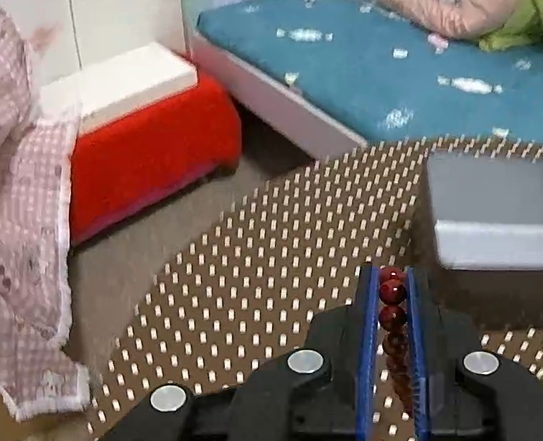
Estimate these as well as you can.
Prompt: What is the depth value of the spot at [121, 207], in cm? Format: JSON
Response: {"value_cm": 122.5}

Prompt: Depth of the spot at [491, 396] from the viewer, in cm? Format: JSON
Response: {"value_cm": 6.5}

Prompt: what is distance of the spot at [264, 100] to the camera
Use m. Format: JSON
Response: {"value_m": 1.165}

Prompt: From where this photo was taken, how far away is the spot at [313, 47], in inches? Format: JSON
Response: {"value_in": 46.0}

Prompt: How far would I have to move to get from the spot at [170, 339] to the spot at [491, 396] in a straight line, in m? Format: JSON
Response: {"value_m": 0.231}

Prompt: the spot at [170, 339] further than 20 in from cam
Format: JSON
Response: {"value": false}

